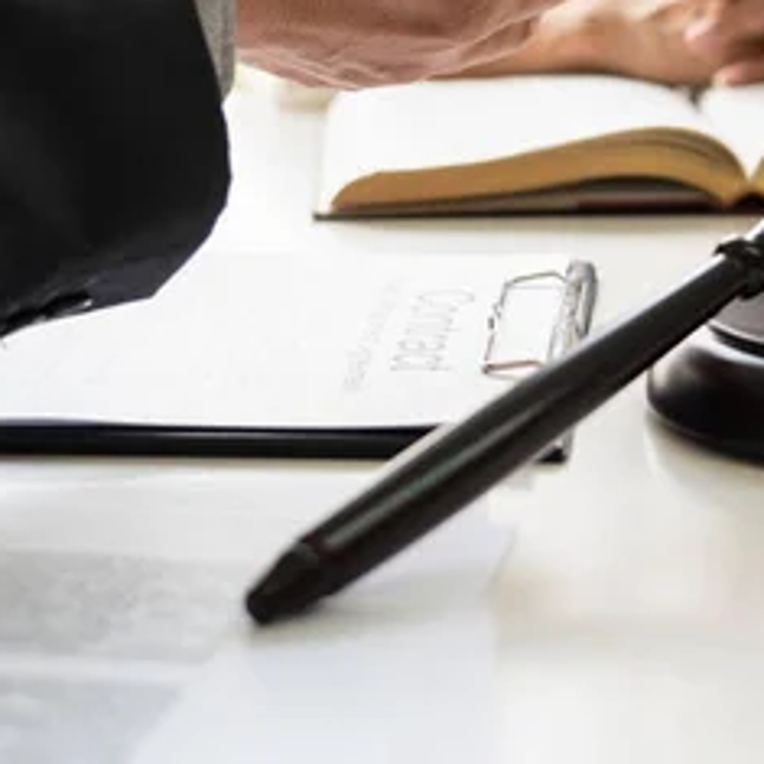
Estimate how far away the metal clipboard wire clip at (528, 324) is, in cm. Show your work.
Opposite edges: (522, 273), (522, 376)
Real size ≈ 4.2 cm
Size in pixels = 376 − 273 = 103 px
Focal length ≈ 2310 px
Distance from the camera = focal length × real size / size in pixels = 2310 × 4.2 / 103 = 94.2 cm
